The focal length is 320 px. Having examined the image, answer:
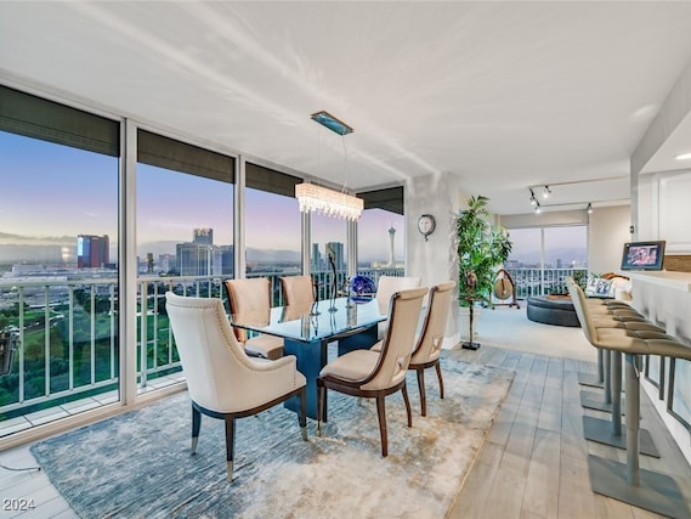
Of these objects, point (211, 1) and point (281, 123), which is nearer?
point (211, 1)

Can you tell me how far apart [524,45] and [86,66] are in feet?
8.74

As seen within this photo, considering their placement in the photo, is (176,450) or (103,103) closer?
(176,450)

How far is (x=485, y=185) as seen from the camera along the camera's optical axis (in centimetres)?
512

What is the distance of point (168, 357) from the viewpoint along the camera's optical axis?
341 centimetres

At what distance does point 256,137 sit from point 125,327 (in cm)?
208

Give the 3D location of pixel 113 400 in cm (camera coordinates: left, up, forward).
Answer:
(195, -119, 277)

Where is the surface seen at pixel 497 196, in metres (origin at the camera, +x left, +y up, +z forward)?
(-2.91, 1.21, 6.04)

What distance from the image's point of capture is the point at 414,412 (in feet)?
8.39

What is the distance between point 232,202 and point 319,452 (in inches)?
106

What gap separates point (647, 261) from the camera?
8.64ft

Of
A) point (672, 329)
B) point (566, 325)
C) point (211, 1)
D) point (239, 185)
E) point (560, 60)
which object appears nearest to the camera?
point (211, 1)

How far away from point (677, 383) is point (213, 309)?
300 cm

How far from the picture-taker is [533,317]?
238 inches

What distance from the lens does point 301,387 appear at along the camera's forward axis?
213 cm

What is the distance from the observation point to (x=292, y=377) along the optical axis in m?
2.05

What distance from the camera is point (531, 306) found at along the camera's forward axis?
6.18m

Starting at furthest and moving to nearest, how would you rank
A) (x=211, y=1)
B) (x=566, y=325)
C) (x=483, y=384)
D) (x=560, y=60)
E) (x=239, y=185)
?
1. (x=566, y=325)
2. (x=239, y=185)
3. (x=483, y=384)
4. (x=560, y=60)
5. (x=211, y=1)

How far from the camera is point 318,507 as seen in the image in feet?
5.27

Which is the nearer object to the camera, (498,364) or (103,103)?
(103,103)

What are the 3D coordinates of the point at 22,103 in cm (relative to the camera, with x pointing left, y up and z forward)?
(225, 108, 230)

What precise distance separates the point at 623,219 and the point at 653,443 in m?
6.79

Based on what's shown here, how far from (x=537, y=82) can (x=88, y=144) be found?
338 cm
